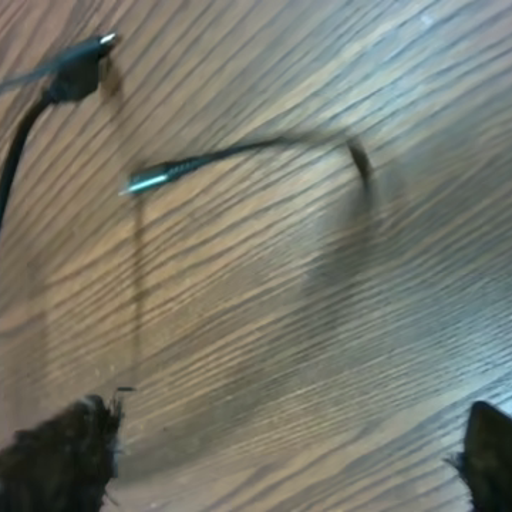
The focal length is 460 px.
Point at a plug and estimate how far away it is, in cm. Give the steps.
Pixel: (77, 78)
Edges: (65, 101), (92, 37)
Size in pixels = sqrt((92 - 65)^2 + (101 - 37)^2) = 69 px
Actual size ≈ 3.7 cm
Depth = focal length * actual size / size in pixels = 460 * 3.7 / 69 = 24.7 cm
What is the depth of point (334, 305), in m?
0.23
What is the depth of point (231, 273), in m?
0.25
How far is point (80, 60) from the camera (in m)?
0.24
